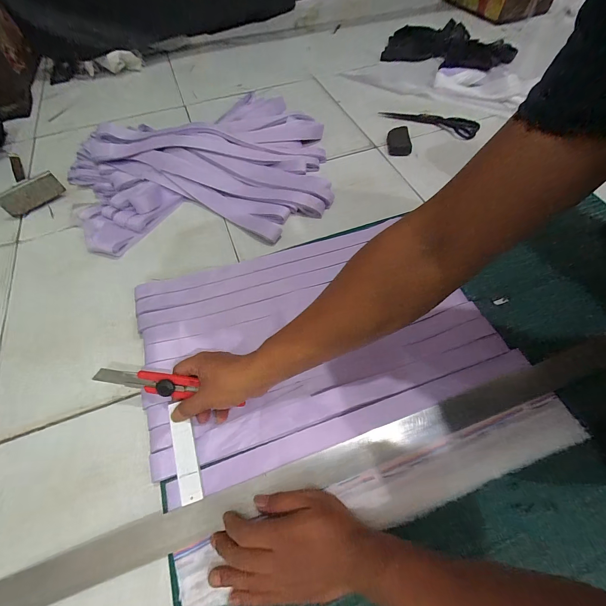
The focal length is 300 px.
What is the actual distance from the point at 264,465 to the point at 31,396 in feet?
1.13

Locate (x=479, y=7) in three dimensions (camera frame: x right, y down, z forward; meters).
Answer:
(0.623, -1.042, 1.052)

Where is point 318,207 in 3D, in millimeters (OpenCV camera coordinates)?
(31, -194, 605)

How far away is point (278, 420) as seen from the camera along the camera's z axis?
0.39 m

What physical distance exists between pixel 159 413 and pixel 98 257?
33.5cm

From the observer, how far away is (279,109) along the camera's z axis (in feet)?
2.44

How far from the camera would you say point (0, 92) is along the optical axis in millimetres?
803

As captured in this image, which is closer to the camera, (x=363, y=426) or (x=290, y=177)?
(x=363, y=426)

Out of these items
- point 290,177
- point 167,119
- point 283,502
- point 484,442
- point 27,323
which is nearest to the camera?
point 283,502

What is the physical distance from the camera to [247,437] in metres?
0.38

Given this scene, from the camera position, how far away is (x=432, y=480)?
1.154ft

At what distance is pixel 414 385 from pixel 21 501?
51.3cm

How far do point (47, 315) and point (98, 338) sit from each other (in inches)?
4.15

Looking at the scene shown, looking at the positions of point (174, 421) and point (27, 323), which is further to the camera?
point (27, 323)

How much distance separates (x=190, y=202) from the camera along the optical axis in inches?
24.30

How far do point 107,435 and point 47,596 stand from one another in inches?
6.18

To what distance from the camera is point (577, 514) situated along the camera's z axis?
0.34 meters

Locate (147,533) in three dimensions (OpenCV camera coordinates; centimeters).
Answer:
(-17.4, 25.8, 33.5)

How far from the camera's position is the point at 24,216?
0.61 metres

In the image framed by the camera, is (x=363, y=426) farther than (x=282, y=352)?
Yes

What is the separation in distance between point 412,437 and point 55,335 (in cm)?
54.5

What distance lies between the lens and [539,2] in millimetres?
1077

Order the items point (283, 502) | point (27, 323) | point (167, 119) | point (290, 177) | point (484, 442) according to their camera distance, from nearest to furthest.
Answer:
point (283, 502) → point (484, 442) → point (27, 323) → point (290, 177) → point (167, 119)
